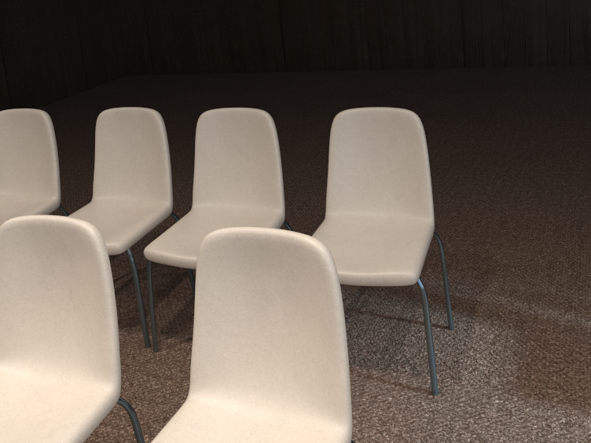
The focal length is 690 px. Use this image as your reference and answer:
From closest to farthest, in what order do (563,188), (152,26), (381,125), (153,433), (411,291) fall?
(153,433), (381,125), (411,291), (563,188), (152,26)

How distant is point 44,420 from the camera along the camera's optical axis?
185cm

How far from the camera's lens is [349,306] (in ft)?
10.3

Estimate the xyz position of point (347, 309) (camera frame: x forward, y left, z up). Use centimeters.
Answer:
(311, -22, -37)

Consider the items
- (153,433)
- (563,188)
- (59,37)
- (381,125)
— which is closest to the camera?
(153,433)

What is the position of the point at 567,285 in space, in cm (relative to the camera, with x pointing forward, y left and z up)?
(313, -117, -26)

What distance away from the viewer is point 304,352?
1.76 metres

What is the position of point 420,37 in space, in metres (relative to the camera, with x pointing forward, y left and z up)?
(7.50, -1.40, 2.03)

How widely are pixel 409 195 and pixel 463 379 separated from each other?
673mm

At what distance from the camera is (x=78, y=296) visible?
6.48 ft

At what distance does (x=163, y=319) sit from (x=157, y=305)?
0.43ft

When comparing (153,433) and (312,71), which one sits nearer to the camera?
(153,433)

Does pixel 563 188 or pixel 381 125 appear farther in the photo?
pixel 563 188

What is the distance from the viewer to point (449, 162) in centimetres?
469

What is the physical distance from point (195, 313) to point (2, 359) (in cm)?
65

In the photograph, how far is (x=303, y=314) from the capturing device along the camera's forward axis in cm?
174

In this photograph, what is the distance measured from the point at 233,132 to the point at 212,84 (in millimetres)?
5211

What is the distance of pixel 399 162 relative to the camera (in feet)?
8.96

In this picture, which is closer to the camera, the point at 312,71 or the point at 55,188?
the point at 55,188

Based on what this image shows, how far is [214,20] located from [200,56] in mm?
532

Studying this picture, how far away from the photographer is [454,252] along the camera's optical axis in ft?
11.5

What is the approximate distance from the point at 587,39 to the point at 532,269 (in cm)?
458

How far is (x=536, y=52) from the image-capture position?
7136 millimetres
